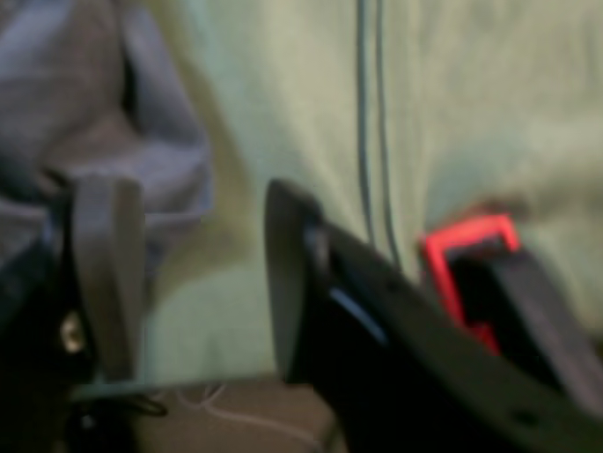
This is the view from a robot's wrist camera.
the spot at pixel (472,1) z distance from camera ... 19.2 centimeters.
camera-to-spot at pixel (180,264) distance ... 16.6 centimeters.
the spot at pixel (358,144) observed depth ... 18.1 centimeters.
